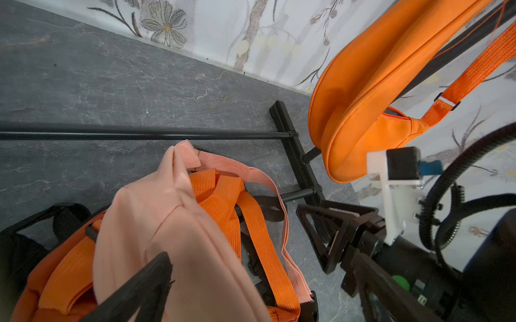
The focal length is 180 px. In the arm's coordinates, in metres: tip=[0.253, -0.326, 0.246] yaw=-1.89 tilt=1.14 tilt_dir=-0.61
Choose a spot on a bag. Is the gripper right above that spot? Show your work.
Bag: at (357, 99)
Going straight down, the gripper lands at: (177, 276)
Gap right in the image ≈ 0.096 m
Gap up in the image ≈ 0.143 m
Image right, in the arm's axes = (cos(yaw), sin(yaw)) = (cos(-1.89), sin(-1.89)) = (-0.314, -0.949)
Image up, in the arm's axes = (-sin(yaw), cos(yaw)) = (0.949, -0.314)
Move = gap right * image right + gap up * image up = 0.096 * (-0.314, -0.949) + 0.143 * (0.949, -0.314) = (0.106, -0.136) m
New position = tip + move = (0.253, -0.326) + (0.106, -0.136) = (0.359, -0.462) m
Distance to move = sqrt(0.106^2 + (-0.136)^2) = 0.172 m
Lined up (within 0.02 m)? 0.172 >= 0.02, so no
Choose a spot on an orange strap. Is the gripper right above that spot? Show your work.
Orange strap: at (70, 281)
Going straight down, the gripper lands at: (177, 276)
Gap right in the image ≈ -0.094 m
Gap up in the image ≈ -0.008 m
Image right, in the arm's axes = (cos(yaw), sin(yaw)) = (cos(-1.89), sin(-1.89)) = (-0.314, -0.949)
Image up, in the arm's axes = (-sin(yaw), cos(yaw)) = (0.949, -0.314)
Move = gap right * image right + gap up * image up = -0.094 * (-0.314, -0.949) + (-0.008) * (0.949, -0.314) = (0.022, 0.092) m
New position = tip + move = (0.253, -0.326) + (0.022, 0.092) = (0.275, -0.234) m
Distance to move = sqrt(0.022^2 + 0.092^2) = 0.095 m
Lined up (within 0.02 m)? 0.095 >= 0.02, so no
